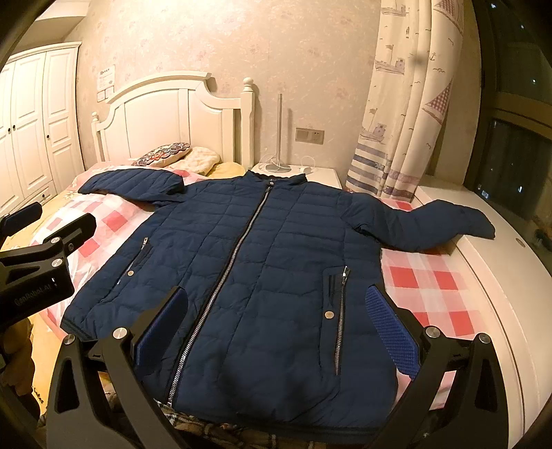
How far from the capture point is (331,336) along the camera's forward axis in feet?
0.790

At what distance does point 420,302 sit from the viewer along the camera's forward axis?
0.984 ft

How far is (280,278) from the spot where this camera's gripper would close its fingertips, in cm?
19.5

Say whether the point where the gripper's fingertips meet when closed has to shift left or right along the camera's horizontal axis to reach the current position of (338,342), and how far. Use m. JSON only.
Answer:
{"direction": "right", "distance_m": 0.076}

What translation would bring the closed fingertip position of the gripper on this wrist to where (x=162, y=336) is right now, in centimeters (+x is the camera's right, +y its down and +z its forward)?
(-5.3, 1.2, -5.3)

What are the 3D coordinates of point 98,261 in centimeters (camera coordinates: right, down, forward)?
(-39.9, 7.3, 34.4)

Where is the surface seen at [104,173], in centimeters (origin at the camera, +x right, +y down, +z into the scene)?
(-63.4, -20.1, 56.7)

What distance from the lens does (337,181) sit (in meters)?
1.129

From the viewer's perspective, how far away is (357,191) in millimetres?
1020

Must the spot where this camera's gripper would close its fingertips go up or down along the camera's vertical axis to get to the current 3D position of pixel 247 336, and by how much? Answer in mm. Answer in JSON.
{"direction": "down", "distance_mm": 94}

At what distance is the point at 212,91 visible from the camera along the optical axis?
1117mm

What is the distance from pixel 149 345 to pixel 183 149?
4.142 feet

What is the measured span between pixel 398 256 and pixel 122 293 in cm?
53.3

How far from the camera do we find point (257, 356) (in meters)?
0.212

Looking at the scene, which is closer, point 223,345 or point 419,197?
point 223,345

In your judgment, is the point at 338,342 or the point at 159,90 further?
the point at 159,90

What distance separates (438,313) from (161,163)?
1273 mm

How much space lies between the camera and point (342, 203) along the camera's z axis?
53.7cm

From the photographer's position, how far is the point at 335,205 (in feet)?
1.754

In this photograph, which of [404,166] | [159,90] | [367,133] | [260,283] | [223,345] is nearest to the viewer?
[223,345]

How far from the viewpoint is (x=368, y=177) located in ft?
3.170

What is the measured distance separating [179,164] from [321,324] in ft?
3.604

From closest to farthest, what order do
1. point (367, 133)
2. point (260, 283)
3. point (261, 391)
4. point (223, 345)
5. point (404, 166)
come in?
point (261, 391)
point (223, 345)
point (260, 283)
point (404, 166)
point (367, 133)

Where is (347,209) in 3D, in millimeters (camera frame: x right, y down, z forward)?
(166, -45, 484)

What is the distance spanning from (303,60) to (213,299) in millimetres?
1303

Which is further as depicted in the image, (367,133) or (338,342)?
(367,133)

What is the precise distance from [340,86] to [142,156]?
4.171 ft
